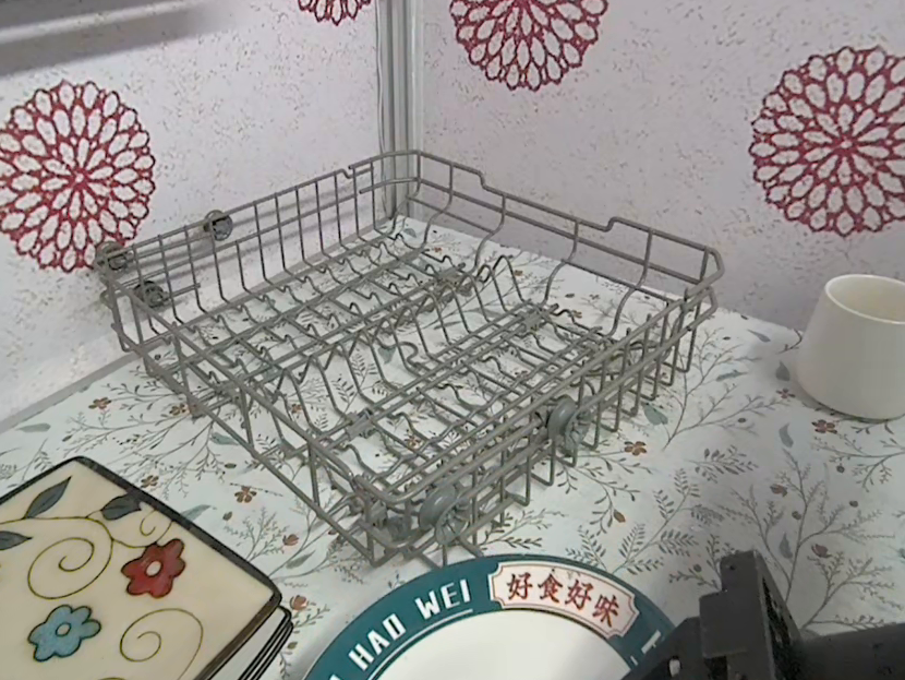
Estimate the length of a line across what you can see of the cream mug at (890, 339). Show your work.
Actual size ≈ 11.1 cm
Endpoints: (890, 278), (890, 417)
Size in pixels = 417 - 278 = 139 px
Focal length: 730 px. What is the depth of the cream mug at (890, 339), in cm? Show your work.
Distance = focal length * actual size / size in pixels = 730 * 11.1 / 139 = 58.3 cm
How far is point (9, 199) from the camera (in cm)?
65.8
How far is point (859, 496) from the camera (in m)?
0.54
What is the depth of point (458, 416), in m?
0.64
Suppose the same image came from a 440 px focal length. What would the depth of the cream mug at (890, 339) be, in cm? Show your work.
Distance = focal length * actual size / size in pixels = 440 * 11.1 / 139 = 35.1 cm
